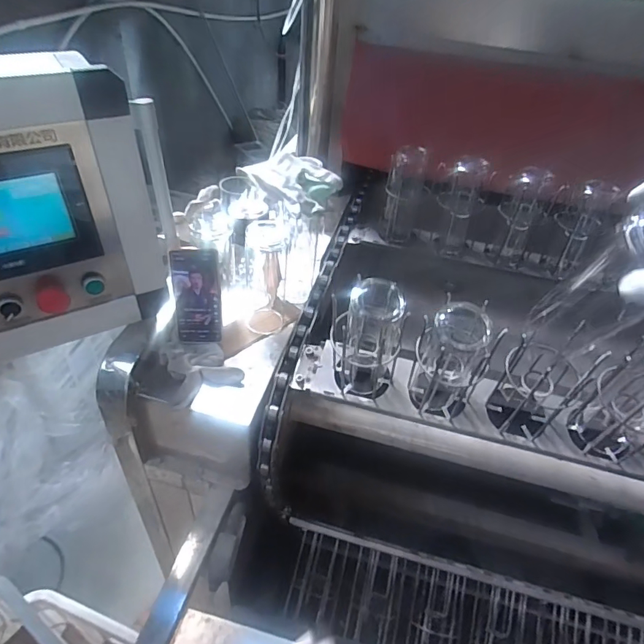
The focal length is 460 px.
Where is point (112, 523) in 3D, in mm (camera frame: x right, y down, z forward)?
(-804, 774, 1751)

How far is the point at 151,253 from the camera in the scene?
674mm

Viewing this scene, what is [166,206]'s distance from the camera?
701 mm

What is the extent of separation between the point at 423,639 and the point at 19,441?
1.450 m

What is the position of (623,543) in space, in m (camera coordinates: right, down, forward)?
(0.687, 0.504, 1.039)

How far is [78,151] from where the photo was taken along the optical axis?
54.4 centimetres

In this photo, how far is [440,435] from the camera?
78.2cm

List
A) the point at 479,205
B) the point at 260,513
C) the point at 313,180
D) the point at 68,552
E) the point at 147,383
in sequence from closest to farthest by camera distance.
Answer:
the point at 147,383 < the point at 313,180 < the point at 479,205 < the point at 260,513 < the point at 68,552

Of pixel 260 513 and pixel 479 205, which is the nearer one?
pixel 479 205

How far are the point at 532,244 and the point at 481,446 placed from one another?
44.0cm

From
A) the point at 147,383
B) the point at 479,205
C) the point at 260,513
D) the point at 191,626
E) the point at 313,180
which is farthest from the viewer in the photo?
the point at 260,513

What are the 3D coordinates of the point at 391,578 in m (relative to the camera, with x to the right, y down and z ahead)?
(0.131, 0.486, 0.864)

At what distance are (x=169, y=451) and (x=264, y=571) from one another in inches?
25.26

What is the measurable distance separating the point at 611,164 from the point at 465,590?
3.842 ft

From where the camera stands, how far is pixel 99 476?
180.9 cm

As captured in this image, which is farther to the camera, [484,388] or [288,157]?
[288,157]

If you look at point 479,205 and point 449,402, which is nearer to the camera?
point 449,402

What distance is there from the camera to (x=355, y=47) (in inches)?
40.29

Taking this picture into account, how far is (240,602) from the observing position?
119.5cm

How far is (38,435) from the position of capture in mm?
1633

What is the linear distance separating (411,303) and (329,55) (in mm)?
606

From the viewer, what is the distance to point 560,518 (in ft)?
3.606

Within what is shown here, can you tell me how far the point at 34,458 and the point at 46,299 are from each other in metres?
1.296
